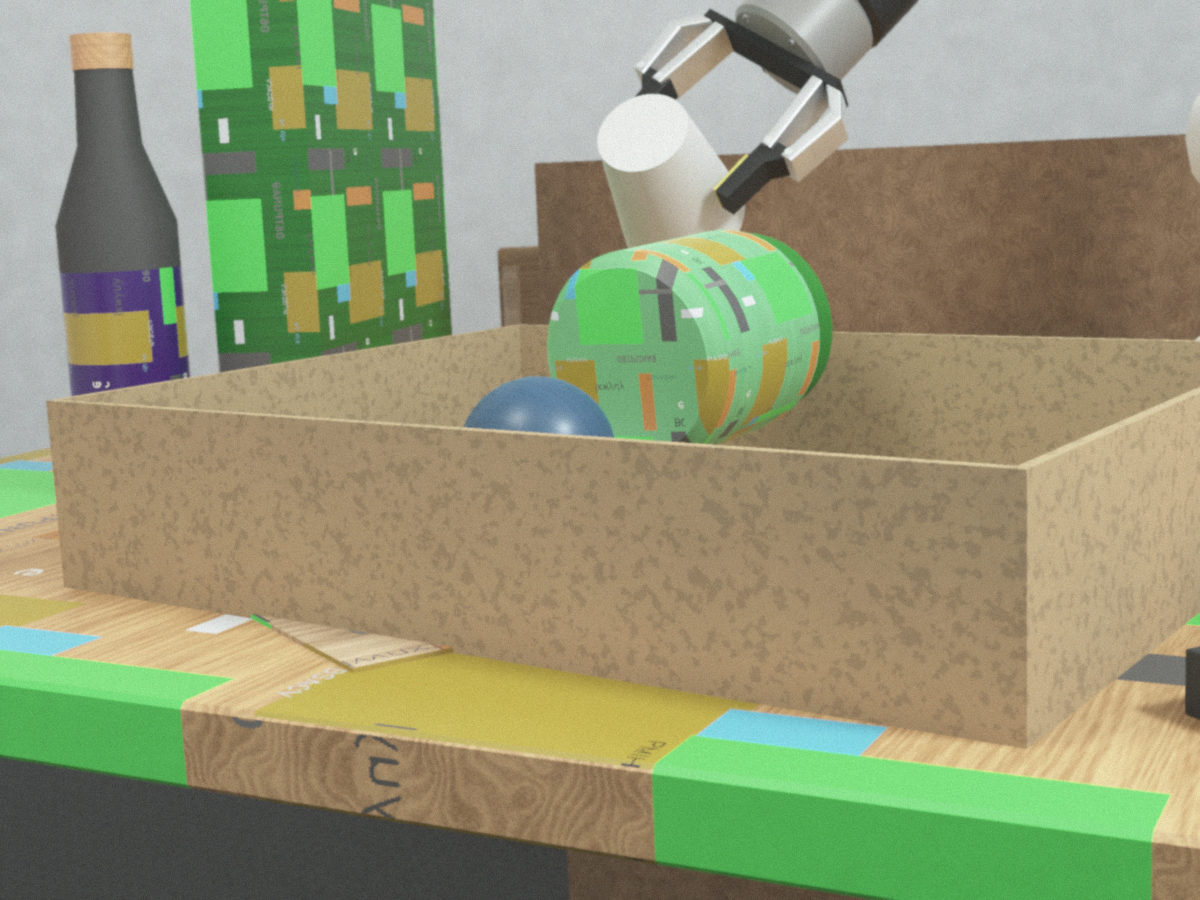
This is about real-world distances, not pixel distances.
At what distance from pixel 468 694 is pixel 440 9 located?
358.9 cm

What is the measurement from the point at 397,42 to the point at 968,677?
64.3 cm

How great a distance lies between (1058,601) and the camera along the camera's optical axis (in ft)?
1.522

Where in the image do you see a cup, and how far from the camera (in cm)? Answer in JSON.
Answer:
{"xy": [661, 172], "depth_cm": 90.1}

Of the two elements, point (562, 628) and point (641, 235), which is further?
point (641, 235)

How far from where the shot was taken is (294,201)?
2.857ft

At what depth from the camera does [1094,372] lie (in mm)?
728

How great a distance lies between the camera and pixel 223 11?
2.831 ft

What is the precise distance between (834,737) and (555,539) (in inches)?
4.48

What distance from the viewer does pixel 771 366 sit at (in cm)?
68.7

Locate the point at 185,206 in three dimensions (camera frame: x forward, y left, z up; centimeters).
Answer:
(400.5, 97.0, 57.0)

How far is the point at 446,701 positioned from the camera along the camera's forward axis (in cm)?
51.3

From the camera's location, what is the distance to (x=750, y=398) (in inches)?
26.83

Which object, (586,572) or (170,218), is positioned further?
(170,218)

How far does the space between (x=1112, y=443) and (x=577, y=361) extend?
258 millimetres

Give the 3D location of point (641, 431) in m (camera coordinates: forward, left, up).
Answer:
(0.683, -0.017, 0.007)

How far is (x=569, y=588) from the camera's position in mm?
532

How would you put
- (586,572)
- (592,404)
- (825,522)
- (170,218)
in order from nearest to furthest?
(825,522), (586,572), (592,404), (170,218)
